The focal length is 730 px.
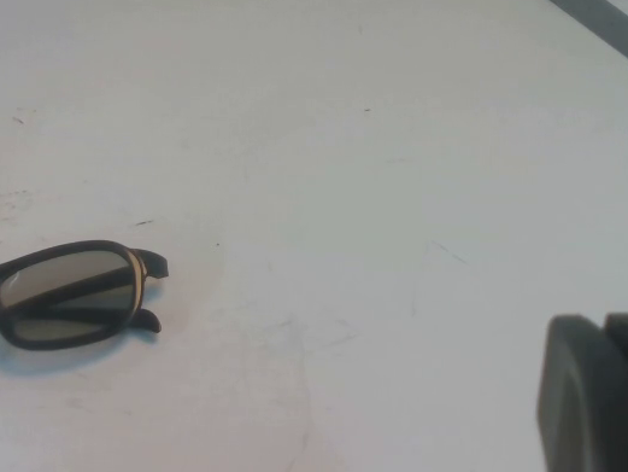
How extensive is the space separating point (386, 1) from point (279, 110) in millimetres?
151

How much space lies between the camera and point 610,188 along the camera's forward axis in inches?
13.88

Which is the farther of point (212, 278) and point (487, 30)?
point (487, 30)

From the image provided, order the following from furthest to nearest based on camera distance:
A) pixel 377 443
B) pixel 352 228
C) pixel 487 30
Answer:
pixel 487 30 > pixel 352 228 > pixel 377 443

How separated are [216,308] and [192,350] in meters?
0.024

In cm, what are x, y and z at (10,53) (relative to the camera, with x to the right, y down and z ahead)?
(-21.5, -12.9, 52.6)

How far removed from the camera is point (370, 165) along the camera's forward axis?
1.272ft

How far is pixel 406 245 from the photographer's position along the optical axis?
0.341m

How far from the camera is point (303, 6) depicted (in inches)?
21.14

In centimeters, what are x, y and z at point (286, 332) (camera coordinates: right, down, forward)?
(-1.2, 4.1, 31.0)

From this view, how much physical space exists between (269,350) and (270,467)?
5.3cm

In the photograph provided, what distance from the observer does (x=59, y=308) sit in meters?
0.308

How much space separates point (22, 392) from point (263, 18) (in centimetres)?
32.6

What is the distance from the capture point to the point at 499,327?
29.9 cm

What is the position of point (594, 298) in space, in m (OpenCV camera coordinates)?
(0.117, 0.026, 0.304)

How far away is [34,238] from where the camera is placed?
37.0cm

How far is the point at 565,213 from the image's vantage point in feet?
1.127

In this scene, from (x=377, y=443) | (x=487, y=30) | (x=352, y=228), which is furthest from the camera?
(x=487, y=30)

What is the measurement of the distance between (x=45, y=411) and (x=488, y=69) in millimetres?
311

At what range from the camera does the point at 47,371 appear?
31.2 centimetres

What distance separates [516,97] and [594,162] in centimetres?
7.1

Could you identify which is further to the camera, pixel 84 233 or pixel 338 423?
pixel 84 233

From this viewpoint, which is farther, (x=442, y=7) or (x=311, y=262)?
(x=442, y=7)
